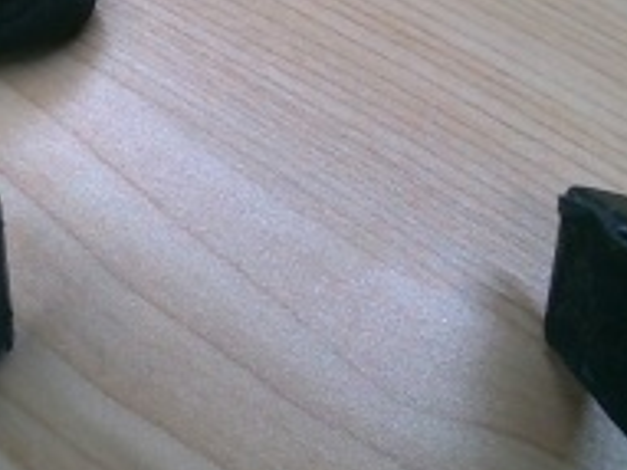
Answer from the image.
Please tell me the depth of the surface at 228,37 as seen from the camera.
126 mm

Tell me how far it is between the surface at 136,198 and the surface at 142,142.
10 mm

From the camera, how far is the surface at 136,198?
110 mm

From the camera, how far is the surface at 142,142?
114 mm

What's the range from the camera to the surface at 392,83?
126 mm

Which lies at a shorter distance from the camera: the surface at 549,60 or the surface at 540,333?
The surface at 540,333

